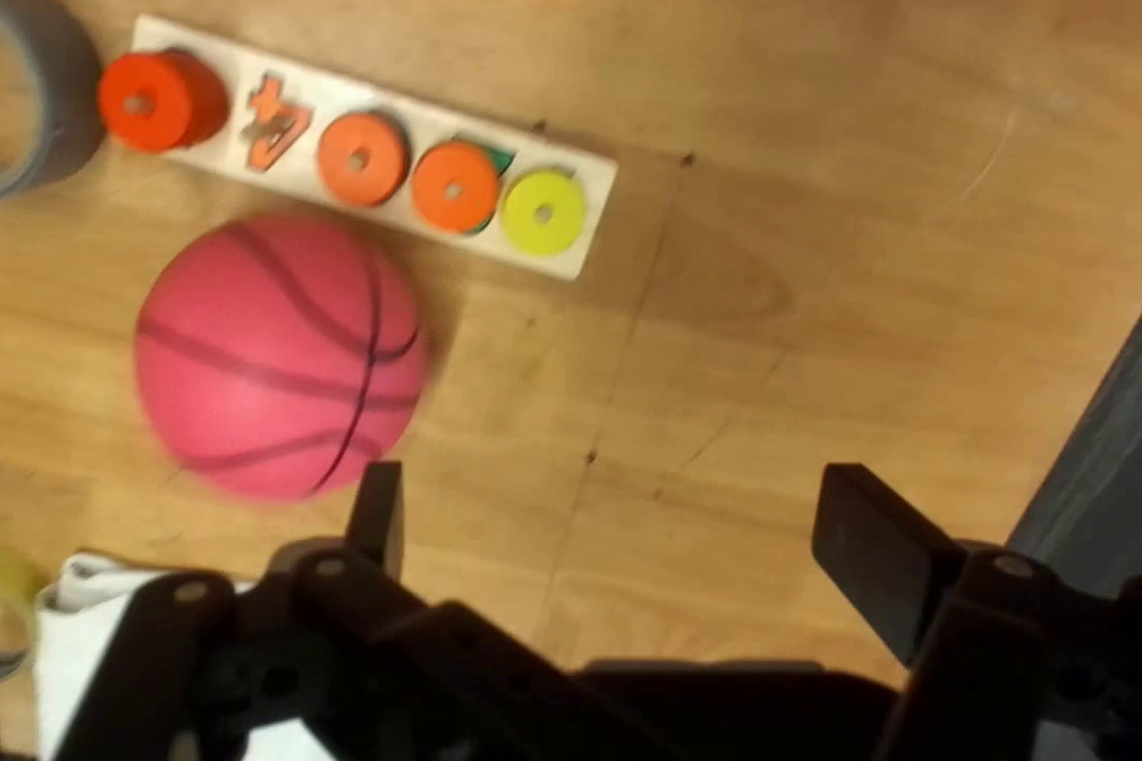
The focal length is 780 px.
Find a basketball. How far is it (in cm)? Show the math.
Location: (280, 342)
Opposite edges: (139, 392), (417, 321)
Size in the image = √((417 − 139)² + (392 − 321)²) = 287 px
True size ≈ 11.3 cm
Distance from the camera = focal length × true size / size in the image = 780 × 11.3 / 287 = 30.7 cm
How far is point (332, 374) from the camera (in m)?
0.30
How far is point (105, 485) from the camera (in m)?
0.43
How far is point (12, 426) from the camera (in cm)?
42.4
